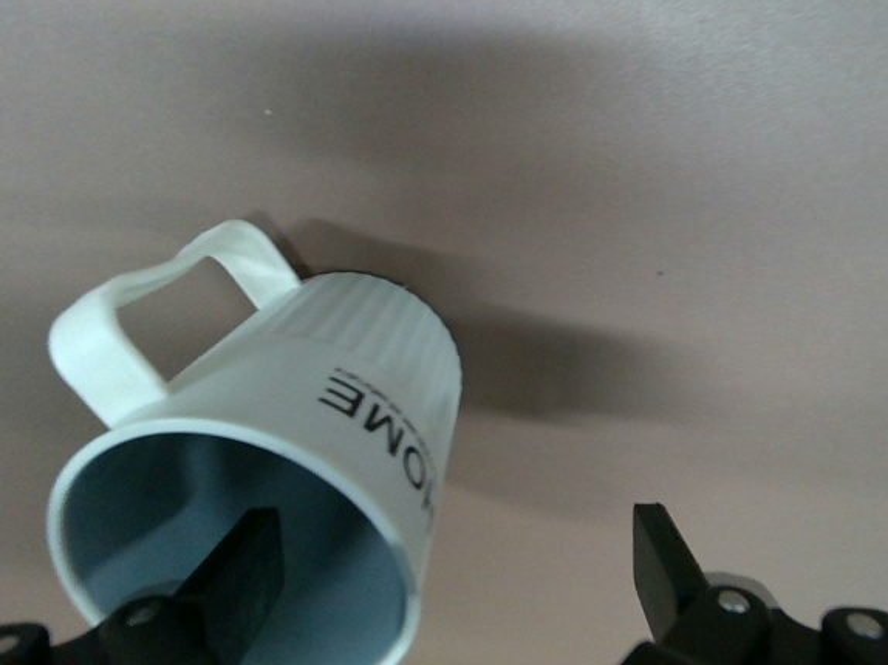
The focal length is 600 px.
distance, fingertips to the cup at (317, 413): 0.054 m
